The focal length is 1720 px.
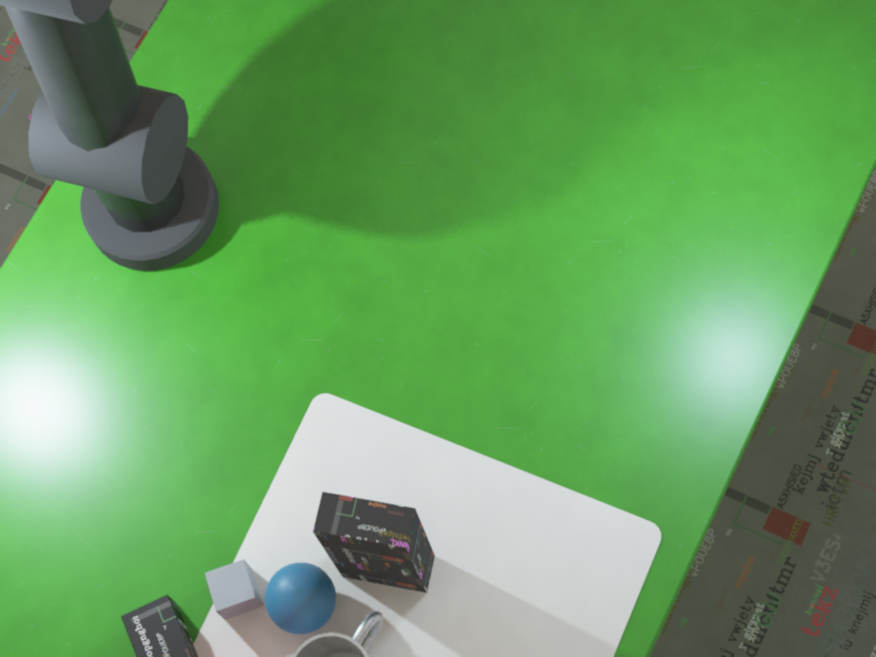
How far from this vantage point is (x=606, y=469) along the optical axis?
5.417ft

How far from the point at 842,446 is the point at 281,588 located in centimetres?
119.3

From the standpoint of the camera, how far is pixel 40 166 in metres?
1.628

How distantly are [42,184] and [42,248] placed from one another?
1.041m

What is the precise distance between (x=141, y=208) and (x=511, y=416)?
0.421 metres

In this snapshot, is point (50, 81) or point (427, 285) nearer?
point (50, 81)

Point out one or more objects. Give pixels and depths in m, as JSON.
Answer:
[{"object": "ball", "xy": [300, 598], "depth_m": 1.566}, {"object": "block", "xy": [233, 589], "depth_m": 1.603}]

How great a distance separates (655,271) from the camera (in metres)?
1.720

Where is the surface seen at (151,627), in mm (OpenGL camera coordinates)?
(-266, -278, -1597)

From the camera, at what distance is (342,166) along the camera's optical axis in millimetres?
1798

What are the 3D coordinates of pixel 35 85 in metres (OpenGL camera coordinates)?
(-0.674, 0.407, -2.872)

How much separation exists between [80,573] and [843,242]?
1.413 meters

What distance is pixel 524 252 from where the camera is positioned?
68.58 inches

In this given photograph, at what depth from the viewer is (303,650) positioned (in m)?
1.540

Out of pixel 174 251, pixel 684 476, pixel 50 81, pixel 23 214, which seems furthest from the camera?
pixel 23 214

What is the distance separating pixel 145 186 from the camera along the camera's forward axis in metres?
1.607

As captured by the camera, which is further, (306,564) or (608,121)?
(608,121)

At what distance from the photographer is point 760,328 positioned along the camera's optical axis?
5.536 ft
